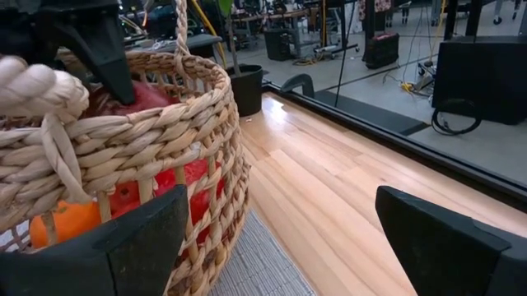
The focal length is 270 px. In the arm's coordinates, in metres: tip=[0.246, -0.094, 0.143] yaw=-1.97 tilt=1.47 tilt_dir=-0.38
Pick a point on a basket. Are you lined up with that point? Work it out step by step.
Basket: pixel (72, 156)
Going straight down, the gripper lands: below the picture
Gap right in the picture ≈ -0.085 m
Gap up in the picture ≈ 0.006 m
Picture right, in the arm's axes = (cos(yaw), sin(yaw)) = (cos(-1.97), sin(-1.97)) = (-0.389, -0.921)
Picture up, in the arm's axes = (-sin(yaw), cos(yaw)) = (0.921, -0.389)
Move = gap right · picture right + gap up · picture up = -0.085 · (-0.389, -0.921) + 0.006 · (0.921, -0.389) = (0.039, 0.076) m
New position = tip + move = (0.246, -0.094) + (0.039, 0.076) = (0.285, -0.018) m
Distance to move = √(0.039² + 0.076²) = 0.085 m
Lined up (within 0.02 m)? 0.085 ≥ 0.02, so no
